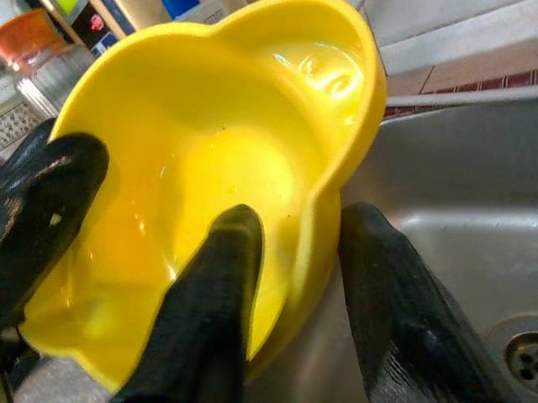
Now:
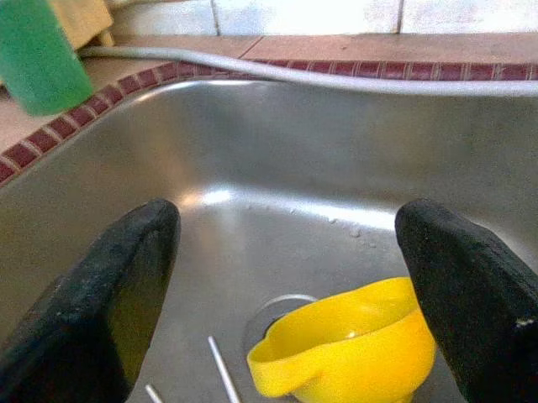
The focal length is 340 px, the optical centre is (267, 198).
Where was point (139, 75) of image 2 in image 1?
hidden
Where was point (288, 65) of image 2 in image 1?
[478, 88]
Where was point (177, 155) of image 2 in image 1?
[369, 189]
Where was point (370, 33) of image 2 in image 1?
out of view
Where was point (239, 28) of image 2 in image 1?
[406, 64]
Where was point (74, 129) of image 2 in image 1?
hidden
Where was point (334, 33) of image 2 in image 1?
[517, 41]
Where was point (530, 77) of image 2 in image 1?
out of view
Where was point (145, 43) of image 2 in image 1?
hidden
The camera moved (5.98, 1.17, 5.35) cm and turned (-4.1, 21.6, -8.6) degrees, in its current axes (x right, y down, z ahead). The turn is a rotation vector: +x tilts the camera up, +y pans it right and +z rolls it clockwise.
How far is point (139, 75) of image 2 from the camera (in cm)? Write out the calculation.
Match in image 1: hidden, so can't triangulate
Estimated depth: about 31.6 cm
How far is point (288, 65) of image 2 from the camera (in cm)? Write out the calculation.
Match in image 1: (478, 88)
Lens distortion: small
With the camera's turn undone = (478, 88) rotated by (4.1, -21.6, 8.6) degrees = (344, 99)
Disparity in x = 344 - 288 = 56 px
Pixels from centre = 344 - 267 = 77 px
Depth = (focal length * move right - pixels from centre * move ahead) / disparity = (340 * 5.98 - 77 * 5.35) / 56 = (2033.2 - 411.95) / 56 = 1621.25 / 56 = 29.0 cm
